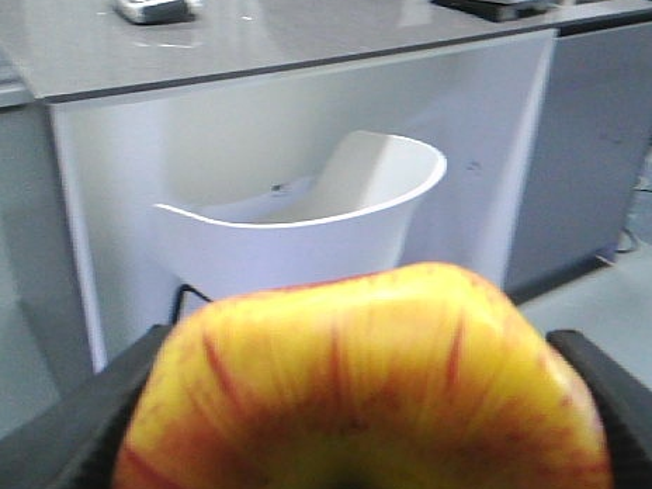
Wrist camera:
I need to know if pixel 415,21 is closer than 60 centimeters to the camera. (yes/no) no
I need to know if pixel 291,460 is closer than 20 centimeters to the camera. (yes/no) yes
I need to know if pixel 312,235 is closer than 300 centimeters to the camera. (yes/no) yes
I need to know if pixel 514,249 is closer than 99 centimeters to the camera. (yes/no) no
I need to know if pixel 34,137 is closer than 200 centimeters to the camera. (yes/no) yes
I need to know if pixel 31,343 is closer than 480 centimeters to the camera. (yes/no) yes
